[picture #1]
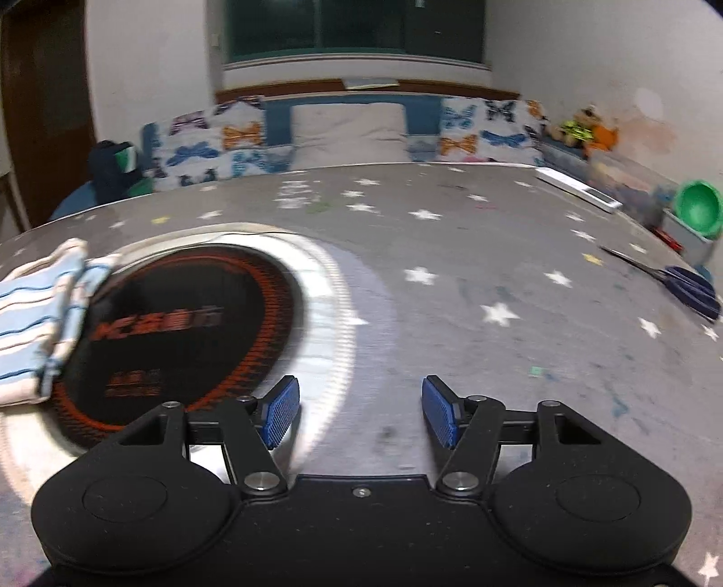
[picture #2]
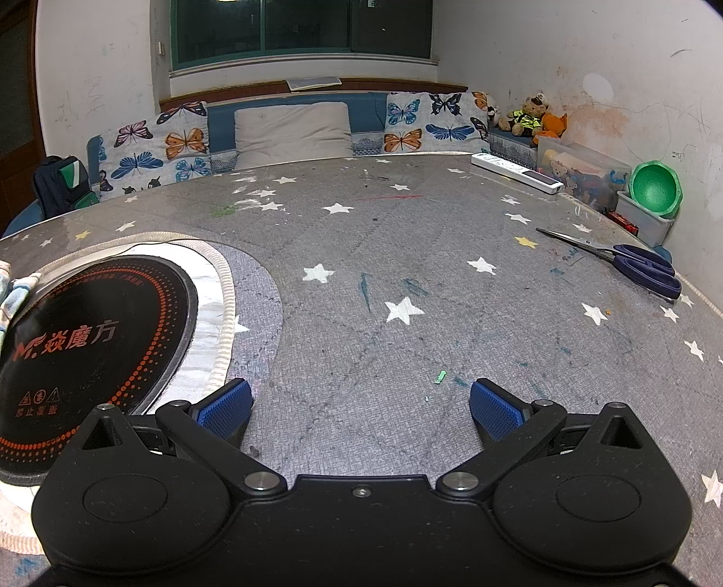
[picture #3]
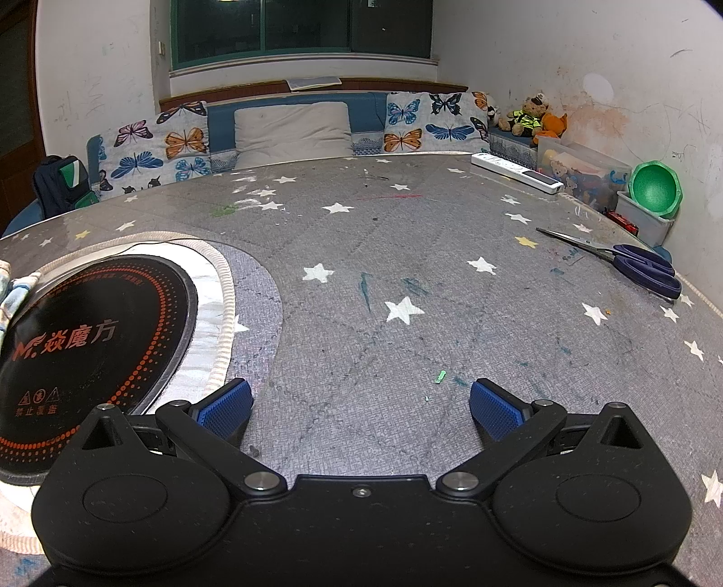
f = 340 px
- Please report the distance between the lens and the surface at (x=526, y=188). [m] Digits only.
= 0.446
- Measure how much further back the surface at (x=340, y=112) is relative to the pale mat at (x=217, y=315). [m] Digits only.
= 1.404
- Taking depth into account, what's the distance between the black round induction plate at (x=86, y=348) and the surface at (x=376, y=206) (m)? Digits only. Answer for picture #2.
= 0.306
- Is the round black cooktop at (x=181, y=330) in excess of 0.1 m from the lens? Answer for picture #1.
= Yes
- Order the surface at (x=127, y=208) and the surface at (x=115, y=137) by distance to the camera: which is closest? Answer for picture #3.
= surface at (x=127, y=208)
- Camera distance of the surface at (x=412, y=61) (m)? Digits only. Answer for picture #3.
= 2.257
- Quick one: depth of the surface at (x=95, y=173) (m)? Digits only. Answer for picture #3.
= 1.214
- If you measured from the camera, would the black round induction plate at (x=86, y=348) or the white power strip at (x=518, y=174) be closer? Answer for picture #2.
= black round induction plate
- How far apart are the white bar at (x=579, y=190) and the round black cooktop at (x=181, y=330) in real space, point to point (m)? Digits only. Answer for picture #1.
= 0.574
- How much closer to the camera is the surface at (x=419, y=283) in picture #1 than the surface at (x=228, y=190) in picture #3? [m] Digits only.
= 0.139
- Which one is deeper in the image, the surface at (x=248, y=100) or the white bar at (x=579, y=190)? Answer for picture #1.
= surface at (x=248, y=100)
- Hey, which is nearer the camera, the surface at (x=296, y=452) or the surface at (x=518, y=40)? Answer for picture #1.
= surface at (x=296, y=452)
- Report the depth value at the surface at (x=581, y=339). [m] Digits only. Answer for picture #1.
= 0.206
